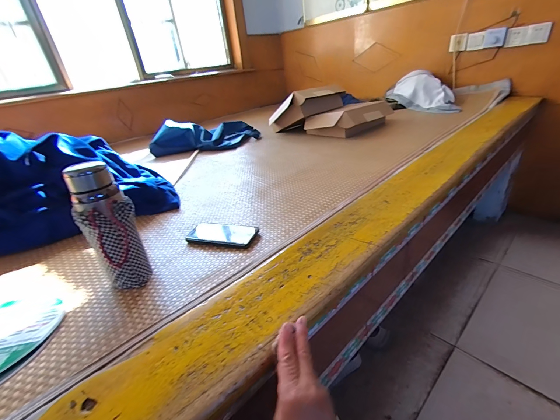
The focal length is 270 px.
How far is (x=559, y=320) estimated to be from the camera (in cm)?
107.8

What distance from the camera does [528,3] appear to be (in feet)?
4.443

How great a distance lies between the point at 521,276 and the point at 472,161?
0.882 metres

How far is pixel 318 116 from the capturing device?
1.344m

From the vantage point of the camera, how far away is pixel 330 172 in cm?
91.2

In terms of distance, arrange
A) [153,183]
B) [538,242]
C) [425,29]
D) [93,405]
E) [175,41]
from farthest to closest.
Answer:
[175,41]
[425,29]
[538,242]
[153,183]
[93,405]

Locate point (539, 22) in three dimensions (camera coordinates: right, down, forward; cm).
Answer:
(130.4, -94.3, 136.1)

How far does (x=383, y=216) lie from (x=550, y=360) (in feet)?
3.172

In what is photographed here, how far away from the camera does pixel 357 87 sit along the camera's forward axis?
85.18 inches

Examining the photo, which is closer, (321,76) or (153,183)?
(153,183)

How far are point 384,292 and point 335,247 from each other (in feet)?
0.848

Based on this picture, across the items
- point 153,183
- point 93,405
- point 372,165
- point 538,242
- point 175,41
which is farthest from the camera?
point 175,41

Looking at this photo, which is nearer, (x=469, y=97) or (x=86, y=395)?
(x=86, y=395)

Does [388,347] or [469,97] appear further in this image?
[469,97]

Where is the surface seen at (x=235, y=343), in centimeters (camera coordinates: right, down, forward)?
(-5.7, 17.4, 35.2)

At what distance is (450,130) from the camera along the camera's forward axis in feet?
3.796

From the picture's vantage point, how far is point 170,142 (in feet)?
4.426

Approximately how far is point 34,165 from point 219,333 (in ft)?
2.423

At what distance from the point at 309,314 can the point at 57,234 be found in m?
0.853

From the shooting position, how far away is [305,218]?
66.4 cm

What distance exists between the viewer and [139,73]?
1875 millimetres

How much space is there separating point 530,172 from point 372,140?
3.638 feet

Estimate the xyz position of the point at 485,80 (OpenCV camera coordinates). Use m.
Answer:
(1.217, -0.767, 1.604)
